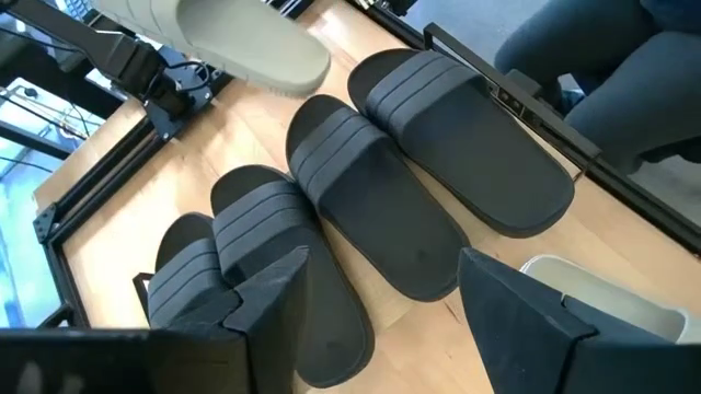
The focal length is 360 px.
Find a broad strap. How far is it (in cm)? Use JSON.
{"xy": [346, 135], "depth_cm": 31.6}
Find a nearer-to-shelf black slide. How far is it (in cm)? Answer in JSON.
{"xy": [266, 220], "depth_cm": 32.7}
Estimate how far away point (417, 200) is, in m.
0.306
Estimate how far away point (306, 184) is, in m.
0.324
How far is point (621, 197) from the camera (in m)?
0.410
